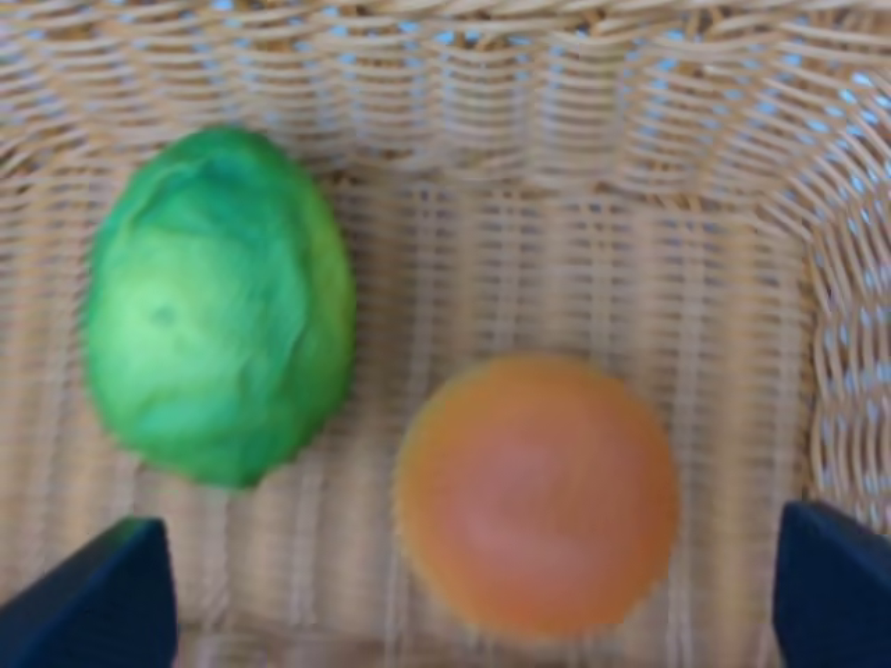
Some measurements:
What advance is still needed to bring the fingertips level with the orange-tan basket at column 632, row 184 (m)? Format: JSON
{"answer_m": 0.137}
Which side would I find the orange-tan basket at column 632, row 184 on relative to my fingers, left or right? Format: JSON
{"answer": "right"}
